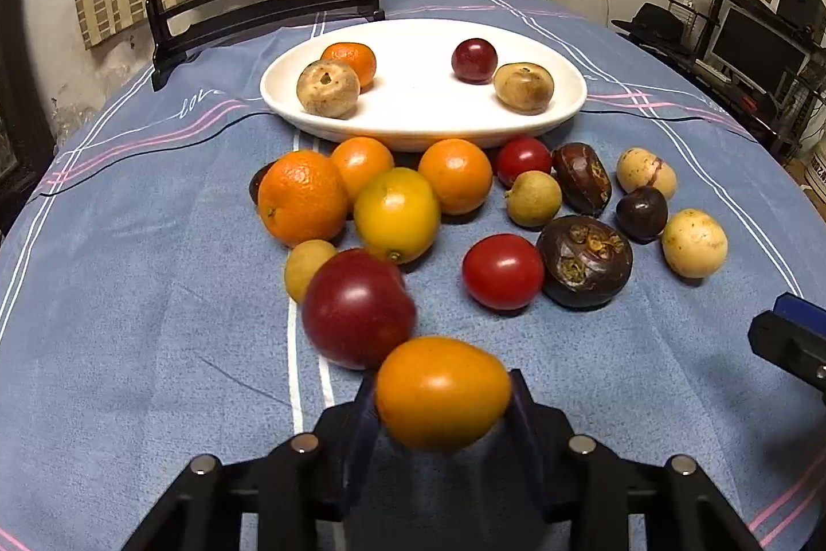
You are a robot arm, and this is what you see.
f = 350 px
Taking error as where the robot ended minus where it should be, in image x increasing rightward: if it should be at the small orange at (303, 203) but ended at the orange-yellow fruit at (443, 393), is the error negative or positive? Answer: positive
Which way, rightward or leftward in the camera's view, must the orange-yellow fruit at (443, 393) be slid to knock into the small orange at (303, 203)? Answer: leftward
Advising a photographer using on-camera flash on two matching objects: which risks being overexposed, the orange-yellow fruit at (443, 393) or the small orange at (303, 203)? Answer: the orange-yellow fruit
